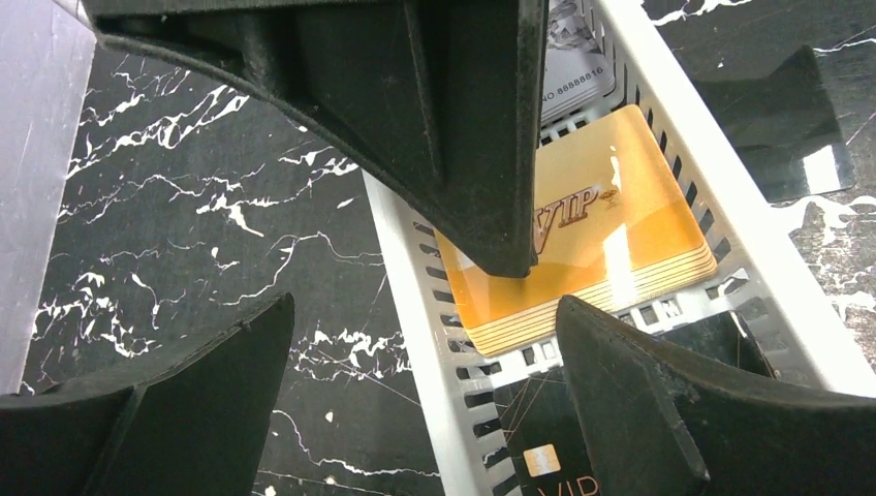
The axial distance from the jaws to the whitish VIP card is 3.5 in.
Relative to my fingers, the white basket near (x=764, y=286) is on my right.
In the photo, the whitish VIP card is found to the right of the gripper.
